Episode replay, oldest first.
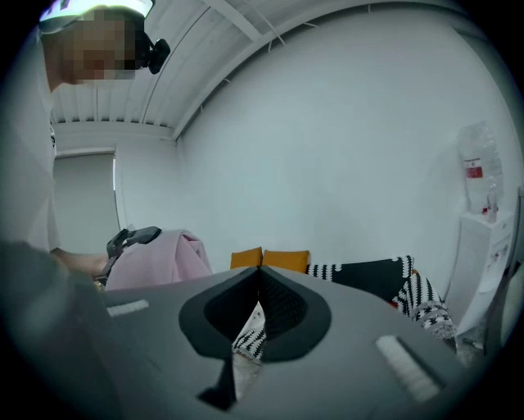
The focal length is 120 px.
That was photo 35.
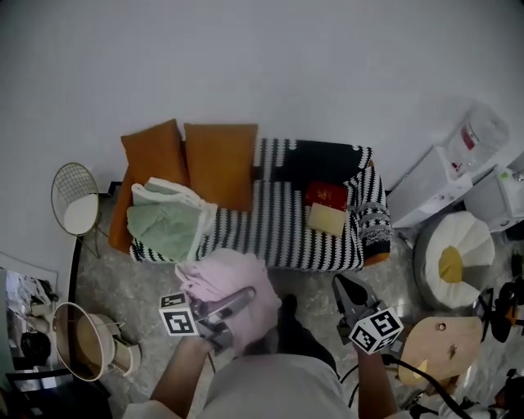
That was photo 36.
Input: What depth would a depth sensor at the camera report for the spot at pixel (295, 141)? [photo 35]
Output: 99.8 cm.
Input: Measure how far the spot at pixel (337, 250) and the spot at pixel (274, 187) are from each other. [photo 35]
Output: 79.0 cm.
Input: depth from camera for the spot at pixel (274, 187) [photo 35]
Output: 116.3 cm.
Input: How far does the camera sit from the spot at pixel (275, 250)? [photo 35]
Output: 123.6 cm.
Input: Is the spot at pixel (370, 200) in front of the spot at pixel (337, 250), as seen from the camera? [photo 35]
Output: Yes.
